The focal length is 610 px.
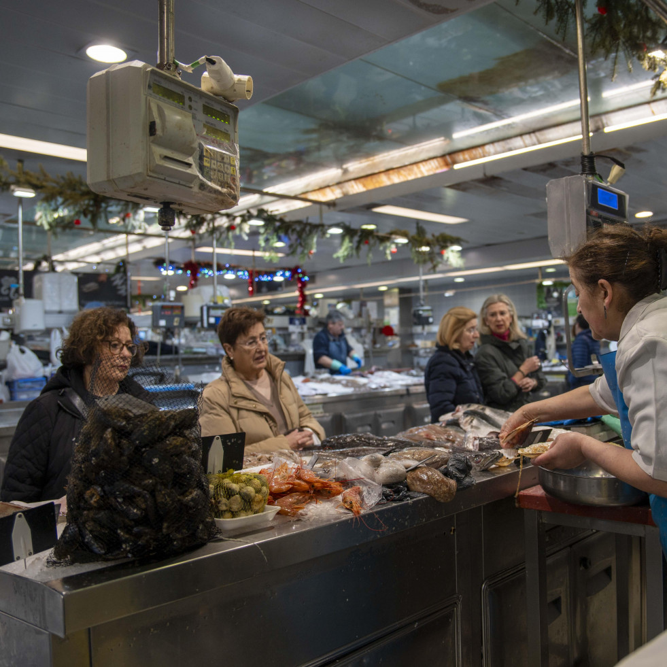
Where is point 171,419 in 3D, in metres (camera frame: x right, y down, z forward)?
(-0.38, 0.20, 1.43)

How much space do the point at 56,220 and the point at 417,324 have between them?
5729 mm

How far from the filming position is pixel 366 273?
52.6 feet

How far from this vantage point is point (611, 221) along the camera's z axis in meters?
2.84

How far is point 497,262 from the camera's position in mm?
13203

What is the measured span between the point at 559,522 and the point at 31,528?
177 centimetres

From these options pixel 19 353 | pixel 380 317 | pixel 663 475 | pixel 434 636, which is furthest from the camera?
pixel 380 317

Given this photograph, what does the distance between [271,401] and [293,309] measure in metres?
9.95

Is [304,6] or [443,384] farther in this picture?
[443,384]

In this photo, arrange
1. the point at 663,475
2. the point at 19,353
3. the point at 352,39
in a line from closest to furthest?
the point at 663,475 < the point at 352,39 < the point at 19,353

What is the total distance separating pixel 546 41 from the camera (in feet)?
15.8

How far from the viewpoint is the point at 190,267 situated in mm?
9062

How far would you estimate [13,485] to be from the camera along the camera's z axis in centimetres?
244

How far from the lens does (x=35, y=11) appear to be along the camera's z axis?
11.2ft

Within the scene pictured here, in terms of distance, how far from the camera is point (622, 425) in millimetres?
2012

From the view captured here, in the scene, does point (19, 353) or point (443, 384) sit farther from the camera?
point (19, 353)

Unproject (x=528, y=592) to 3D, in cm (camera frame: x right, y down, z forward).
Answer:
(74, 98, 232)

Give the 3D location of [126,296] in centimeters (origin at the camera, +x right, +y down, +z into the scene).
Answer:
(-293, -53, 865)

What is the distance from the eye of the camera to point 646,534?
207cm

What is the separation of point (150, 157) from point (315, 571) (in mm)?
1296

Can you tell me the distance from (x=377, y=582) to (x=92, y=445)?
1088mm

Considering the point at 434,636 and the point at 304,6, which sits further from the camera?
the point at 304,6

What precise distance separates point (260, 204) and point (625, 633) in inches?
302
